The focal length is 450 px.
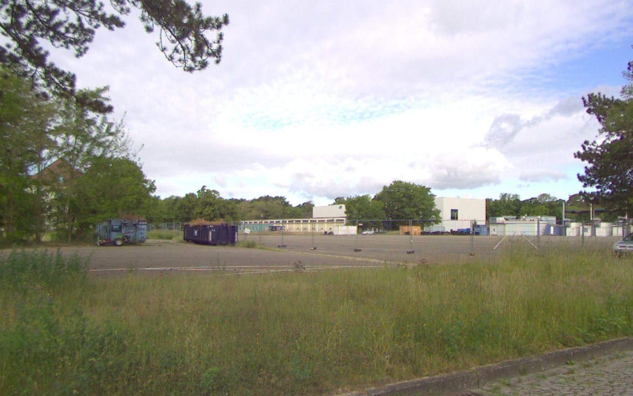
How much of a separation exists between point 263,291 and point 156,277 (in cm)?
295

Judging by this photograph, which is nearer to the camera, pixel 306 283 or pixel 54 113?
pixel 306 283

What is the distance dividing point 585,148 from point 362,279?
2761cm

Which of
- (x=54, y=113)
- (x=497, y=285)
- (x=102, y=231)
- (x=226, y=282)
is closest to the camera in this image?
(x=497, y=285)

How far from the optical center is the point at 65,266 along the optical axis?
7.89 meters

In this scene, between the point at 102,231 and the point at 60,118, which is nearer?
the point at 60,118

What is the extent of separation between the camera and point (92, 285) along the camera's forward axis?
7.79 metres

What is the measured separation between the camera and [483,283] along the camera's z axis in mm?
8235

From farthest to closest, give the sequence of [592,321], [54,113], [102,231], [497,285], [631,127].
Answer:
[102,231]
[54,113]
[631,127]
[497,285]
[592,321]

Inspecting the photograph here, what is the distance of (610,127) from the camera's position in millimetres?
25318

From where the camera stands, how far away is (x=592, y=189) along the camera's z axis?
2985cm

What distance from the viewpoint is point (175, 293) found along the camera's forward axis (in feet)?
24.8

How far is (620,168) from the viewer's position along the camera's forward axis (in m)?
28.8

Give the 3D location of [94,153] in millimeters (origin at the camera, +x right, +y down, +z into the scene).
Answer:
(-13864, -2661, 27660)

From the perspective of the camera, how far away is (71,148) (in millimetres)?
28036

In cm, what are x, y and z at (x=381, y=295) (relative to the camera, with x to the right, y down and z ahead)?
(113, 166, 800)

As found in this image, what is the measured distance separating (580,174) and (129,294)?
33.5m

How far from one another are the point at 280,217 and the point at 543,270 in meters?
25.9

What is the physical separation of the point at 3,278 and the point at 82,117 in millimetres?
24542

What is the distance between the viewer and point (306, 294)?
7.64 meters

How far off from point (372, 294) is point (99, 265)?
28.5ft

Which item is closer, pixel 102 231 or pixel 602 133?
pixel 602 133

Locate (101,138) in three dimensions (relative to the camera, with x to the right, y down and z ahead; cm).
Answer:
(-1466, -387, 3033)
